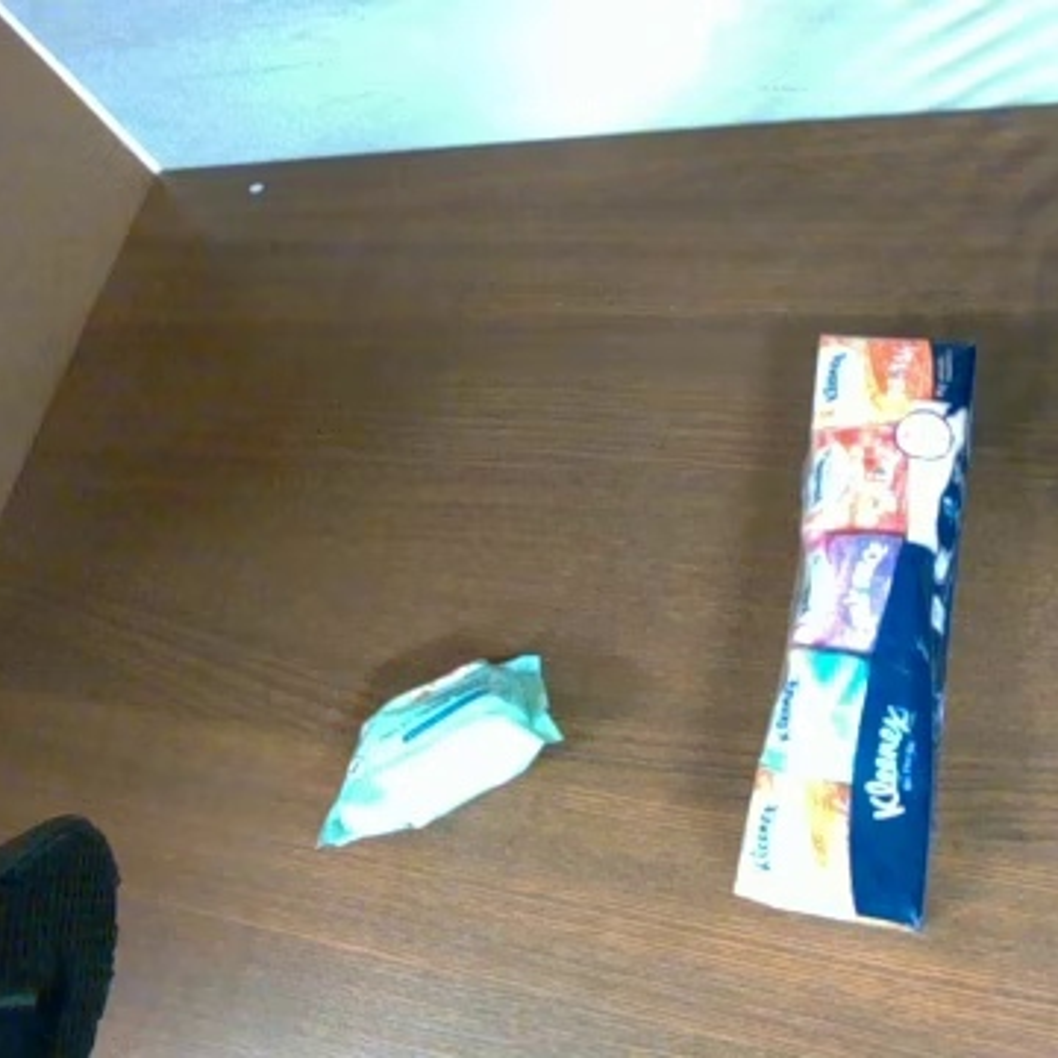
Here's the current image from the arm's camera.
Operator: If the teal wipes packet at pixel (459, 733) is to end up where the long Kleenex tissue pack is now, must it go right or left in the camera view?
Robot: right
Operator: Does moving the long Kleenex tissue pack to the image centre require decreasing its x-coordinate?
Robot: yes
